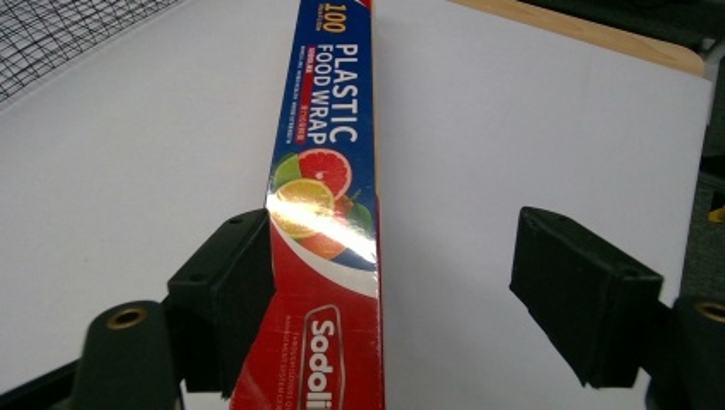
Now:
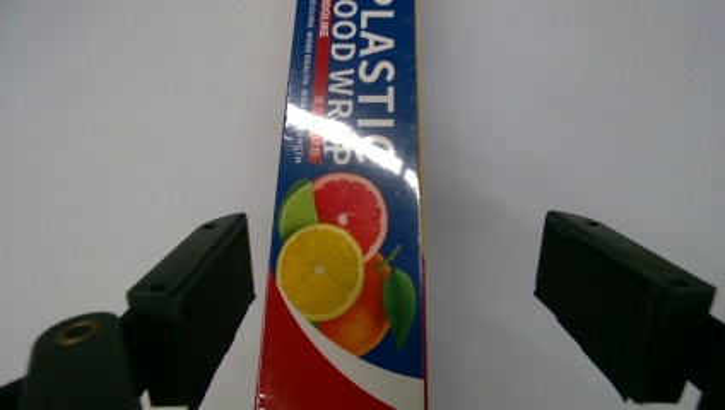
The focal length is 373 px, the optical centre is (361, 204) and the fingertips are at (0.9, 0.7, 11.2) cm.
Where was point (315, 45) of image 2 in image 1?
[302, 77]
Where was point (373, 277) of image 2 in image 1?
[341, 209]
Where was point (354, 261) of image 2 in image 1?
[327, 200]
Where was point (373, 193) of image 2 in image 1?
[341, 160]
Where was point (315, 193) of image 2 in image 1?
[300, 161]
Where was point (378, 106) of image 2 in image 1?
[346, 110]
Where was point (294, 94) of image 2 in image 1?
[287, 104]
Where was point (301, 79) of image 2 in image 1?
[292, 96]
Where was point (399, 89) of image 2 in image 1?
[360, 100]
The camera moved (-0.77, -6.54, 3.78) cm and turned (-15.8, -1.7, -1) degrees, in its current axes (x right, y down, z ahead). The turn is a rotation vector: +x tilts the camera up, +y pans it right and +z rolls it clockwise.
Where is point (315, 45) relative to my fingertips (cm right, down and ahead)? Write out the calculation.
Same point in image 1: (302, 77)
Lens distortion: small
Without the rotation = (302, 77) rotated by (15.8, 1.7, 1) degrees = (309, -54)
Shift in y = -54 − 45 = -99 px
Pixels from centre = -54 − 204 = -258 px
Depth = (focal length × move down − pixels from centre × move ahead) / shift = (373 × (-6.54) − (-258) × 3.78) / (-99) = (-2439.42 − (-975.24)) / (-99) = -1464.18 / (-99) = 14.8 cm
Right of the camera = (x − centre x) × depth / focal length = (315 − 361) × 14.8 / 373 = -1.8 cm
Down from the camera = (y − centre y) × depth / focal length = (45 − 204) × 14.8 / 373 = -6.3 cm
Offset = (right, down, depth) − fingertips = (-1.8, -6.3, 14.8) − (0.9, 0.7, 11.2) = (-2.7, -7.0, 3.6) cm
Between the fingers? no
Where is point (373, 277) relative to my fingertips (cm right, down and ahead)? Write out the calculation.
Same point in image 1: (341, 209)
Lens distortion: small
Without the rotation = (341, 209) rotated by (15.8, 1.7, 1) degrees = (352, 104)
Shift in y = 104 − 277 = -173 px
Pixels from centre = 104 − 204 = -100 px
Depth = (focal length × move down − pixels from centre × move ahead) / shift = (373 × (-6.54) − (-100) × 3.78) / (-173) = (-2439.42 − (-378)) / (-173) = -2061.42 / (-173) = 11.9 cm
Right of the camera = (x − centre x) × depth / focal length = (373 − 361) × 11.9 / 373 = 0.4 cm
Down from the camera = (y − centre y) × depth / focal length = (277 − 204) × 11.9 / 373 = 2.3 cm
Offset = (right, down, depth) − fingertips = (0.4, 2.3, 11.9) − (0.9, 0.7, 11.2) = (-0.5, 1.6, 0.7) cm
Between the fingers? no
